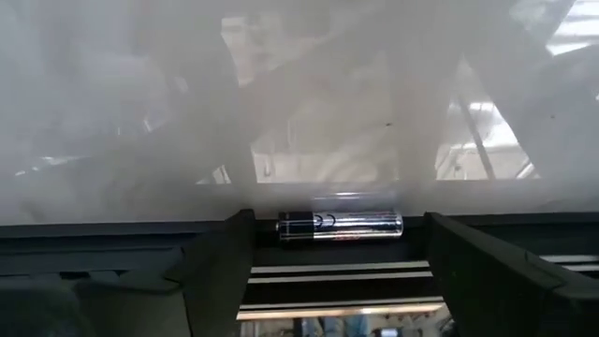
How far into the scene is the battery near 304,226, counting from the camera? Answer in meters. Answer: around 0.101 meters
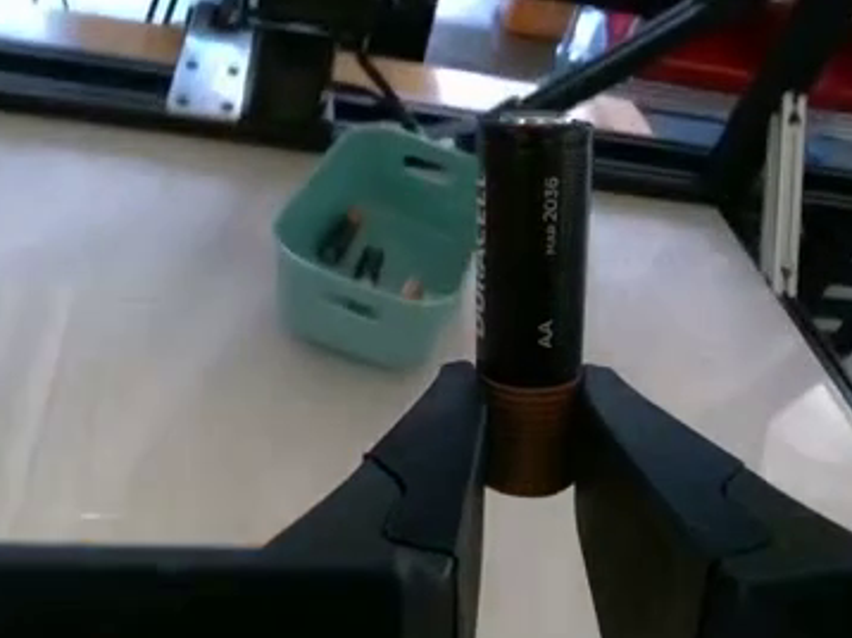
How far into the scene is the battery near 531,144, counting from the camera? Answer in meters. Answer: around 0.092 meters
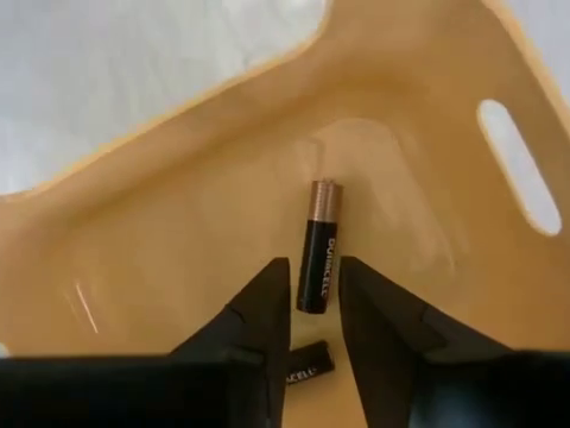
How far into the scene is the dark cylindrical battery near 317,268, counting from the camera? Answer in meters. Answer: around 0.124 meters
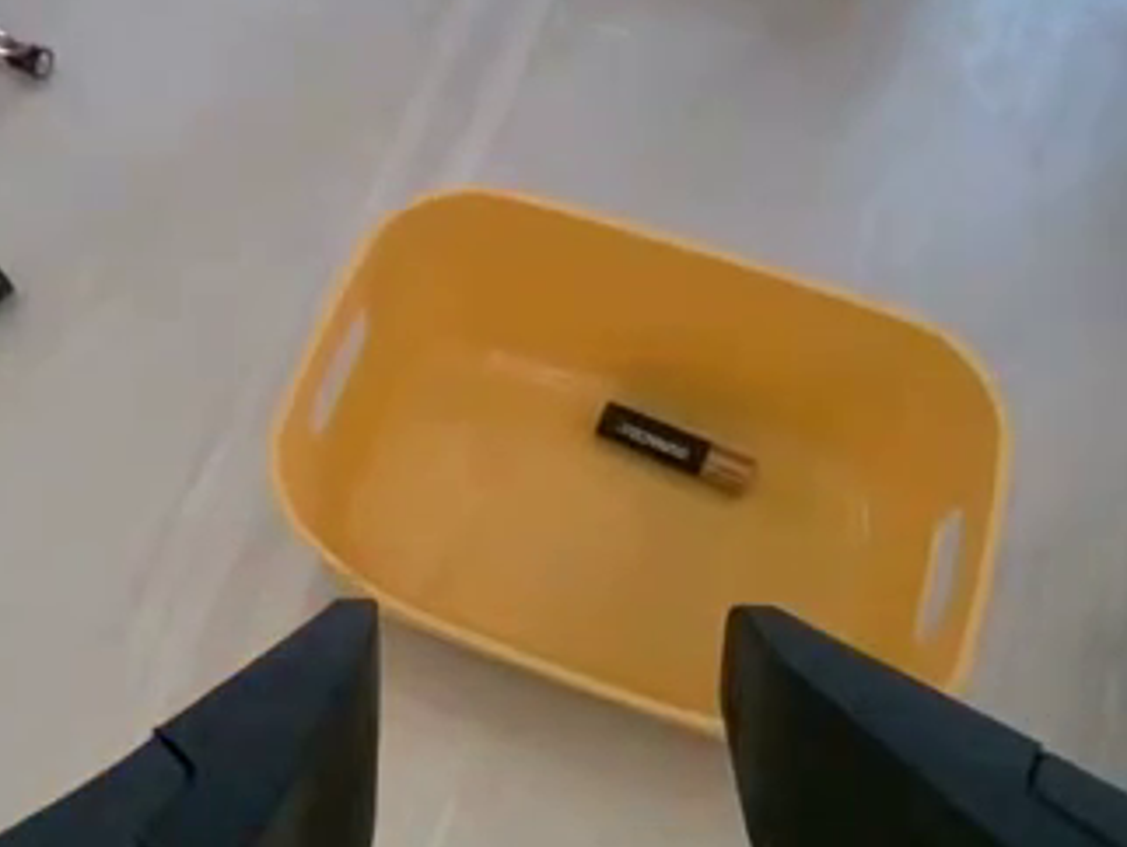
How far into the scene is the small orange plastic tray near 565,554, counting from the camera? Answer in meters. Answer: around 0.298 meters
